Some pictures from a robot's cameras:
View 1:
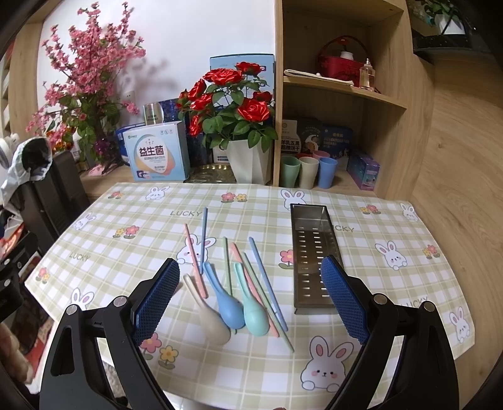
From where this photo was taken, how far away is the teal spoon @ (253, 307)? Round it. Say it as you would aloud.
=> twenty-eight centimetres
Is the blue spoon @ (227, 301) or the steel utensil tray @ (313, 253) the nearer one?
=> the blue spoon
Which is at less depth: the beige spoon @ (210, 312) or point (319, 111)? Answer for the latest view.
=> the beige spoon @ (210, 312)
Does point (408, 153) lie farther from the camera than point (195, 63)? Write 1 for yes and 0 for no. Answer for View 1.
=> 0
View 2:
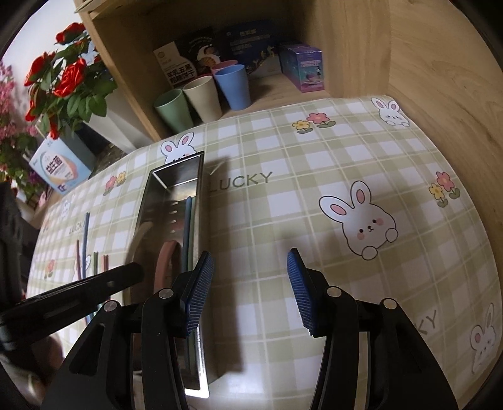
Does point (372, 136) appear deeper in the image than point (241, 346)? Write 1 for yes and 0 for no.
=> 1
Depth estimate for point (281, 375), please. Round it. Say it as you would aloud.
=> thirteen centimetres
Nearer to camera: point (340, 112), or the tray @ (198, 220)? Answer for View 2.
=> the tray @ (198, 220)
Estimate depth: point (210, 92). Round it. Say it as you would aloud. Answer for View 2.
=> thirty-seven centimetres
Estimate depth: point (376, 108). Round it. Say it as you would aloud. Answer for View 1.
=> fifty-nine centimetres
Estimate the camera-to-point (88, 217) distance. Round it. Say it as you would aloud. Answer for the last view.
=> thirty-four centimetres
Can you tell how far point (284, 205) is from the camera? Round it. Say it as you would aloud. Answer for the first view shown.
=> fifty-six centimetres
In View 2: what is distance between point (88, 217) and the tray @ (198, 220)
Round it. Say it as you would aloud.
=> thirty-four centimetres
